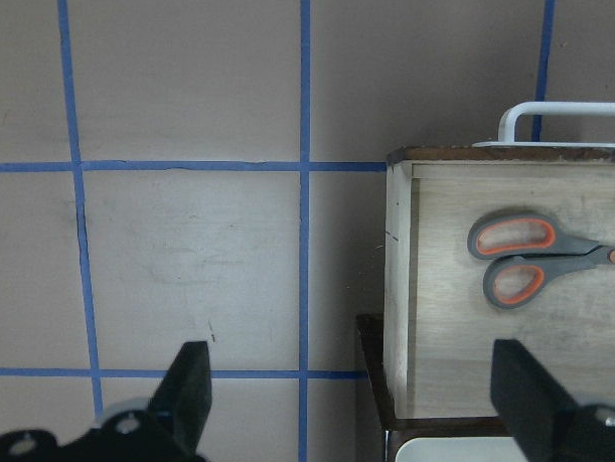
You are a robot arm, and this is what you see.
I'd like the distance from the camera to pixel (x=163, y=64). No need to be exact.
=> 47 centimeters.
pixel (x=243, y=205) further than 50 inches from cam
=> No.
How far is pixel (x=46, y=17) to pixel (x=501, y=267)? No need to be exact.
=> 49 centimeters.
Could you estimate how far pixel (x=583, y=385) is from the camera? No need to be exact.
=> 39 centimeters.
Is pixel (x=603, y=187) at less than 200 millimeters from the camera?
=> No.
